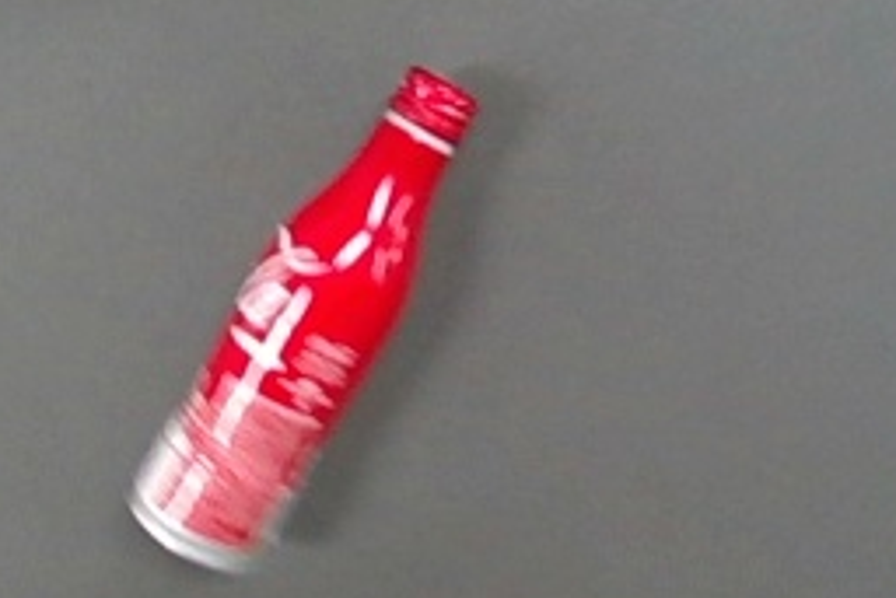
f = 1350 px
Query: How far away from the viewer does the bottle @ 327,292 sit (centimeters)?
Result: approximately 44.5 cm
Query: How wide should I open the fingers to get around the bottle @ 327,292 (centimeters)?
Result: approximately 5.0 cm
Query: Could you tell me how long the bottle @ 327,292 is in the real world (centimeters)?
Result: approximately 18.5 cm
